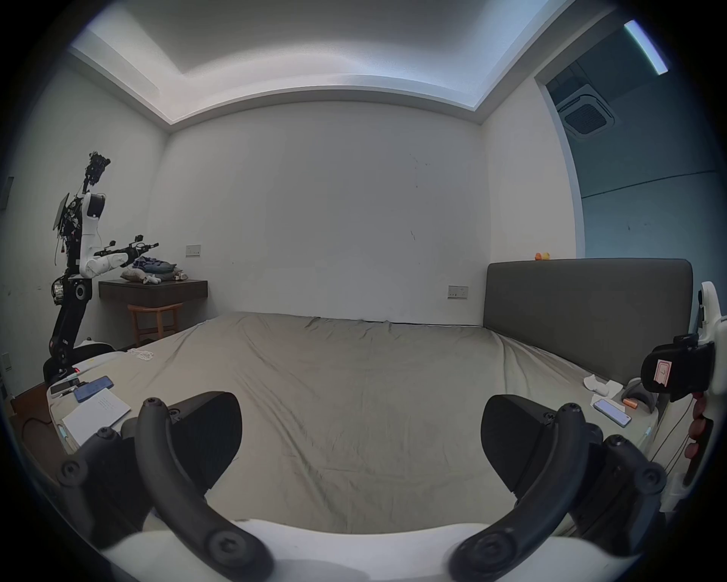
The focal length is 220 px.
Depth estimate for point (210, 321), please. 1.14 m
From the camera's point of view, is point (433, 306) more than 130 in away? no
